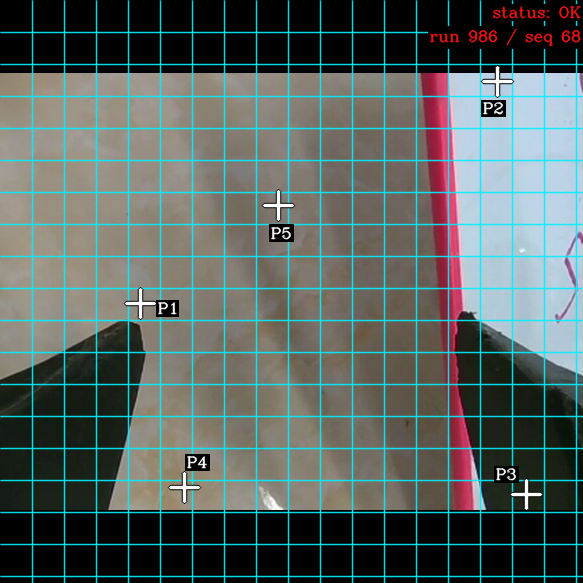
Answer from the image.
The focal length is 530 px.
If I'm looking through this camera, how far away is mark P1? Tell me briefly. The depth of mark P1 is 24.7 cm.
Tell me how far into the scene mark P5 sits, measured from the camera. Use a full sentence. The camera sees mark P5 at a depth of 29.7 cm.
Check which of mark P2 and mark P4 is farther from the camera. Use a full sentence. Between mark P2 and mark P4, the object deeper in the scene is mark P4.
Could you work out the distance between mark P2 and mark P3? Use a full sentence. The straight-line distance between mark P2 and mark P3 is 11.6 cm.
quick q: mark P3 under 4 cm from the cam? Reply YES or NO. NO
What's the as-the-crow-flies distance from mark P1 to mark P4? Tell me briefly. From mark P1 to mark P4 it is 8.3 cm.
